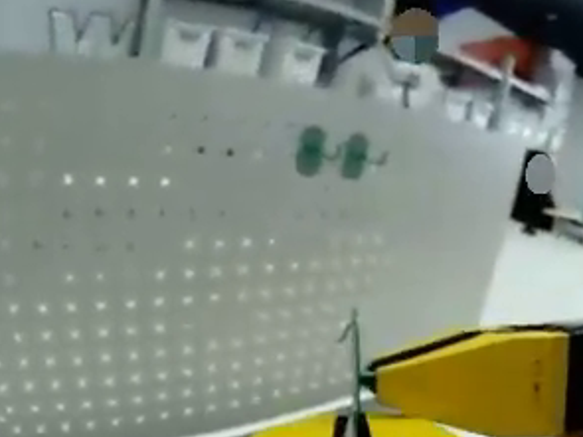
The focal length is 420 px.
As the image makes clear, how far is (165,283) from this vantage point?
34.2 centimetres

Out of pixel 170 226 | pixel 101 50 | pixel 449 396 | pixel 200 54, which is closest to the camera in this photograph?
pixel 449 396

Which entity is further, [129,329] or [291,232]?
[291,232]

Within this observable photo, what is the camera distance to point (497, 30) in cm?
372.3

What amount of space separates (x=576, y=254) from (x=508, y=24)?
10.958 ft

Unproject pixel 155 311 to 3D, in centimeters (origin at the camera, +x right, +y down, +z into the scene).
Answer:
(-11.9, 7.9, 34.4)

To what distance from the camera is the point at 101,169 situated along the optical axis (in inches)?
11.46

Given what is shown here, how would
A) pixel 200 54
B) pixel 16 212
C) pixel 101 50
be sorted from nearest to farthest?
pixel 16 212
pixel 200 54
pixel 101 50

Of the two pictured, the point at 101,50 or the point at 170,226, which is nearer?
the point at 170,226

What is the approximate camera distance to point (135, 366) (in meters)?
0.347

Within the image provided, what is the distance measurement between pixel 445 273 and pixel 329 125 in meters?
0.282

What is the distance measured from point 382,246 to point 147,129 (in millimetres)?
279

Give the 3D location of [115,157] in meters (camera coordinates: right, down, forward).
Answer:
(-0.133, -0.045, 0.294)

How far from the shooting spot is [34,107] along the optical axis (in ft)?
0.826

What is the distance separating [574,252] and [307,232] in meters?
1.635

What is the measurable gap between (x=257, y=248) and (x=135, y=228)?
113 mm

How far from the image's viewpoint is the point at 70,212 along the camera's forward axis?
287 millimetres

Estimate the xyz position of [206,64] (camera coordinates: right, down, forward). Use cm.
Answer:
(-48.5, -84.3, 218.2)

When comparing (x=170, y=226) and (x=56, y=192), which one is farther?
(x=170, y=226)

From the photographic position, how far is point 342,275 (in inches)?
17.29

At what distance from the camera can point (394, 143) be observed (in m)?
0.422

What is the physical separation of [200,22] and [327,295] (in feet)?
8.508

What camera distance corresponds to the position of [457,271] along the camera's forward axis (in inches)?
21.56
